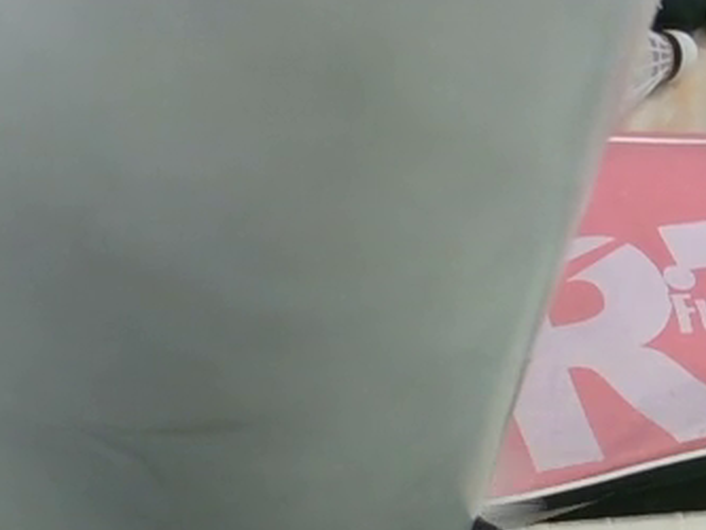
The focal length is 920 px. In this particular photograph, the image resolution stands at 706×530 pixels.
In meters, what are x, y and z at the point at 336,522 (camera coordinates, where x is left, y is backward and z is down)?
(0.001, -0.068, 0.019)

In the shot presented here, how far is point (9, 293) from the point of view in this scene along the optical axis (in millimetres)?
54

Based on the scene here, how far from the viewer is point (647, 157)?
465 mm

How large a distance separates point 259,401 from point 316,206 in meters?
0.014

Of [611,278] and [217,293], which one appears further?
[611,278]

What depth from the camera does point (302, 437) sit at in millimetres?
62

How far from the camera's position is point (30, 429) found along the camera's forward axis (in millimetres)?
59

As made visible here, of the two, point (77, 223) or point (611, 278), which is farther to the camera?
point (611, 278)

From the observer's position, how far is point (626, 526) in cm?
35.2

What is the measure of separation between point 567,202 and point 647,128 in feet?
1.516

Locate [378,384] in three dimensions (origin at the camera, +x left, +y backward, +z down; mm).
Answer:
(-1, -62, 8)

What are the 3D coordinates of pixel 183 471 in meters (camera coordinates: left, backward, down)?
(0.012, -0.061, 0.014)

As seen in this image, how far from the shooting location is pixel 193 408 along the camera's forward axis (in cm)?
5.8

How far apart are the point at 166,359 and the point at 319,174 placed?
0.049ft

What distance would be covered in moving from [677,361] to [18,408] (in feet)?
1.209

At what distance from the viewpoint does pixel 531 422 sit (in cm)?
37.7

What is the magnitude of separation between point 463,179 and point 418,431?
20 millimetres

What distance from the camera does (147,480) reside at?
0.061 m

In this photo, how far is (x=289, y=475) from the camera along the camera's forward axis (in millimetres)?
63
